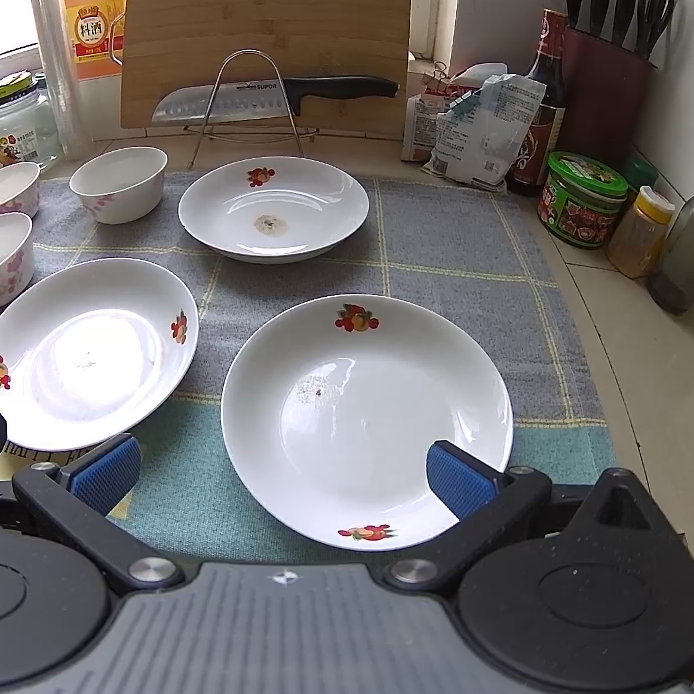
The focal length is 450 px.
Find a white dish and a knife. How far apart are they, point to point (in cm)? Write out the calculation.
White dish: at (258, 209), depth ≈ 43.7 cm
Knife: at (258, 99), depth ≈ 45.9 cm
Difference across the image ≈ 14.4 cm
Depth difference = 45.9 - 43.7 = 2.2 cm
Distance = sqrt(difference across the image^2 + depth difference^2) = sqrt(14.4^2 + 2.2^2) = 14.6 cm
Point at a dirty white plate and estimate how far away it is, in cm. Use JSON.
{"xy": [337, 398], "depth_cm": 29.0}
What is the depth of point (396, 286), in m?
0.368
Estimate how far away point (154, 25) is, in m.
0.431
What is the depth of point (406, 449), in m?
0.264
